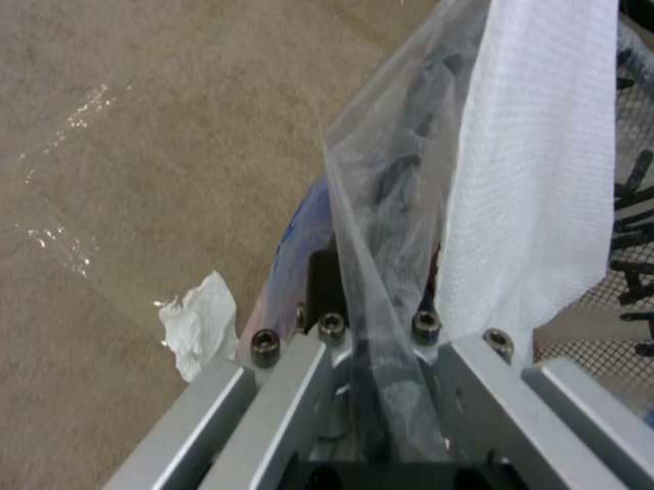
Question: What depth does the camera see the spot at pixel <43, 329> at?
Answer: Approx. 38.7 centimetres

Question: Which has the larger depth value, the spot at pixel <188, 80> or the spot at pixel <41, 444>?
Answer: The spot at pixel <188, 80>

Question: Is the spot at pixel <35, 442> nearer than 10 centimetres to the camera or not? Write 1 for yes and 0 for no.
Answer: 0

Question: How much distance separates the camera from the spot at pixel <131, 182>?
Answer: Approx. 48.1 centimetres

